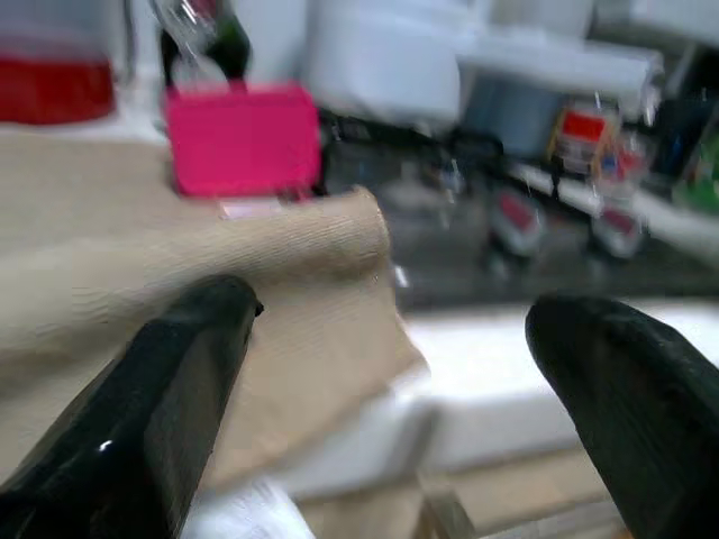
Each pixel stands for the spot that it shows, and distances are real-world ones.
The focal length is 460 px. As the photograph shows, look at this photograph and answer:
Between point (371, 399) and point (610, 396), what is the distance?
0.254 feet

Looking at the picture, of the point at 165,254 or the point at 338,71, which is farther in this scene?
the point at 338,71

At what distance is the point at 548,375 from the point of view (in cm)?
9.7

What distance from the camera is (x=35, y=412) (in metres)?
0.10

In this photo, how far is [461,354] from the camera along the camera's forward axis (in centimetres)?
17.4

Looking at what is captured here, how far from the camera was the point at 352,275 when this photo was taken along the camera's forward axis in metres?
0.13

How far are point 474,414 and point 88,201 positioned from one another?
231 mm

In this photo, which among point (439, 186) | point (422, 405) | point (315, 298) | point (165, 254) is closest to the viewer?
point (165, 254)

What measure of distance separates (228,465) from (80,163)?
0.28m

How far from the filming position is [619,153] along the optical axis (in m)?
0.55

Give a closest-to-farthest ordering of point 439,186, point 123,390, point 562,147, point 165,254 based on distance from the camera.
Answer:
point 123,390, point 165,254, point 439,186, point 562,147

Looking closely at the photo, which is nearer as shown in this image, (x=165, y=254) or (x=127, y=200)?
(x=165, y=254)

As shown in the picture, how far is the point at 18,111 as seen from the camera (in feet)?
1.24

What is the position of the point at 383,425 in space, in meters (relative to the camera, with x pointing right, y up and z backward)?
(0.009, -0.055, -0.156)

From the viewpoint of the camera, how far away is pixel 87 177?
28.9cm

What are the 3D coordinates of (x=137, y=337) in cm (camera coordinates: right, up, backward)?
(-3.3, -1.1, -6.9)

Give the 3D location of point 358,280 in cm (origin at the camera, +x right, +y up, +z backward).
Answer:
(0.1, -0.5, -13.3)

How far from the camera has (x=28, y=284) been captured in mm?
98

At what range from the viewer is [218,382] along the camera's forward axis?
81 millimetres

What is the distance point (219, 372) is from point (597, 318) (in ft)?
0.22

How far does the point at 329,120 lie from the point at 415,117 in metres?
0.10

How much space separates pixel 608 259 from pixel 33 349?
12.12 inches
